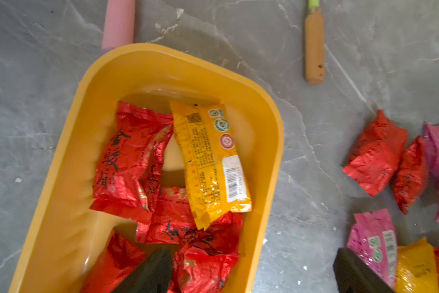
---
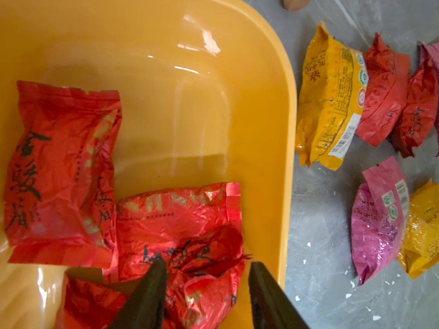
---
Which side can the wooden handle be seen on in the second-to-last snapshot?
Right.
